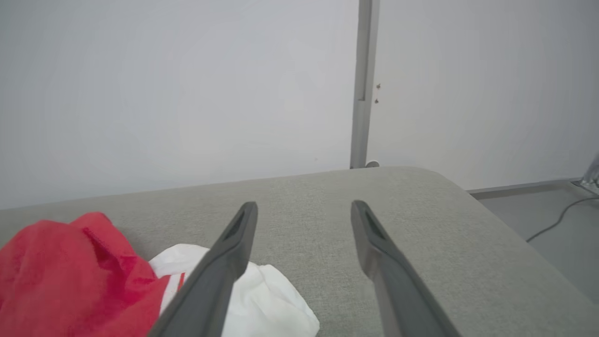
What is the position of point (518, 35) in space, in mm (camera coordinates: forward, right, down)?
(574, 578, -351)

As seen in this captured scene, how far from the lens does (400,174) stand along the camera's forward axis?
437 millimetres

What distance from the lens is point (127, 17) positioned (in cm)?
41.6

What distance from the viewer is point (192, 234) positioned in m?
0.31

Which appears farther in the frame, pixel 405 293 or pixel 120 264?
pixel 120 264

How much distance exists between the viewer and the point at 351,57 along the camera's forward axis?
0.51 metres

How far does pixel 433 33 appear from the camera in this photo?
557 millimetres

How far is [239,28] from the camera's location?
17.83 inches

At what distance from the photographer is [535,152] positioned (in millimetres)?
752

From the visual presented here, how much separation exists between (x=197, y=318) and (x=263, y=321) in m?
0.17

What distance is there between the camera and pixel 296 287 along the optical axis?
0.24 meters

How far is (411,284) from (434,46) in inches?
27.14

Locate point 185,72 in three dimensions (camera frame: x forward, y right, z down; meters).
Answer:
(0.475, -0.236, -0.199)

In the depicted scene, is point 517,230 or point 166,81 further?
point 517,230

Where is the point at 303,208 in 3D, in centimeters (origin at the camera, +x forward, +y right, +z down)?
(34.7, 0.8, 6.0)

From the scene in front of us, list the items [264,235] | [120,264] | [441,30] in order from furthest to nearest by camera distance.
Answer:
1. [441,30]
2. [264,235]
3. [120,264]

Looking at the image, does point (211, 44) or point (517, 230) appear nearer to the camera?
point (211, 44)

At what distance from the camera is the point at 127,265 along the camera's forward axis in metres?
0.22

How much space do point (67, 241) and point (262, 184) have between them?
262 millimetres

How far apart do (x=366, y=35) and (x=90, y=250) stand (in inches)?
24.17

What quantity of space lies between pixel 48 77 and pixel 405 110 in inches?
32.68

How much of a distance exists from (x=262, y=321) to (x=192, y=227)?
17.1cm

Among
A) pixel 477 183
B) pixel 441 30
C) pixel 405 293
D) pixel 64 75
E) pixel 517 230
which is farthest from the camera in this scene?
pixel 477 183
